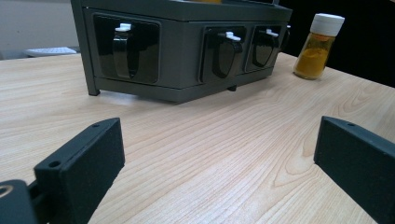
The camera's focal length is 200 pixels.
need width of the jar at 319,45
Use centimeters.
approx. 5.8 centimetres
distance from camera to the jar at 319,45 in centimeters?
approx. 48.2 centimetres
